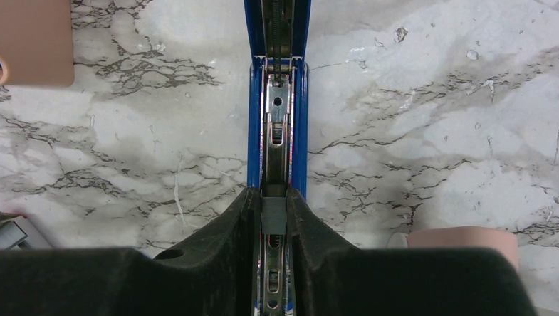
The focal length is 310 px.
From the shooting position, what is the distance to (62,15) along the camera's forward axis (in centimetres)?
16.2

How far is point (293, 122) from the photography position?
0.15 meters

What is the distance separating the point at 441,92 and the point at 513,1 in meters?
0.06

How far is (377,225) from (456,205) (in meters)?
0.05

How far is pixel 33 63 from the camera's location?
0.15m

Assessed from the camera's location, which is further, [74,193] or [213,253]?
[74,193]

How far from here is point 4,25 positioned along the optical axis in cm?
13.1

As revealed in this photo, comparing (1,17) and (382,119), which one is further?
(382,119)

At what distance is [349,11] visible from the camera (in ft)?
0.54

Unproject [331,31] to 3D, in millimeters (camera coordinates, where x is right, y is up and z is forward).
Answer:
(28, 69, 166)

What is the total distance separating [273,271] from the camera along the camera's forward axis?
157mm

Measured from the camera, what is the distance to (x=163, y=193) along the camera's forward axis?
18.8cm

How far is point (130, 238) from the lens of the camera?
195mm

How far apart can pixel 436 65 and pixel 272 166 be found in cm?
10.7

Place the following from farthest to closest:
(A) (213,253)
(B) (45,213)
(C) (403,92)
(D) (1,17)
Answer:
(B) (45,213), (C) (403,92), (D) (1,17), (A) (213,253)

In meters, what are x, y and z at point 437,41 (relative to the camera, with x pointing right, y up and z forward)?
(0.086, 0.063, 0.165)

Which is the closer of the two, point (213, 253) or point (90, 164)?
point (213, 253)

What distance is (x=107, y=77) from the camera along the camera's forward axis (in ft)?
0.57

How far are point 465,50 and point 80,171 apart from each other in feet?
0.76

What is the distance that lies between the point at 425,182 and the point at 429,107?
44mm

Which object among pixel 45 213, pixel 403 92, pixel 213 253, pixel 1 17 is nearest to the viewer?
pixel 213 253

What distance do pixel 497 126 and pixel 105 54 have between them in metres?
0.23

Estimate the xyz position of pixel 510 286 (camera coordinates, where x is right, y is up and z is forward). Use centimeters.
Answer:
(2.4, -1.3, 3.1)
